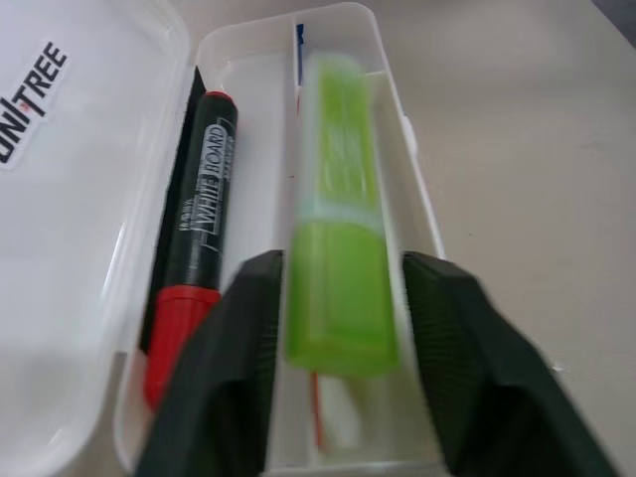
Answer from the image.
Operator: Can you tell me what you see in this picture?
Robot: My dark gripper fingers are around a blurry green object above an open white plastic case, with a black and red whiteboard marker lying inside.
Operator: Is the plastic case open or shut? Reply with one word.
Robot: Open
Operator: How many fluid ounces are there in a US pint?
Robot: 16 US fluid ounces
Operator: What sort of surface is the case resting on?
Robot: A plain, pale grey-beige surface
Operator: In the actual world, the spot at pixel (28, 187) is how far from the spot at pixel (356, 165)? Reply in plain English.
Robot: Straight line: 89 mm.
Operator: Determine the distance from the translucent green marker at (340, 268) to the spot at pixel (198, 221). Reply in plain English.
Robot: About 51 mm apart.
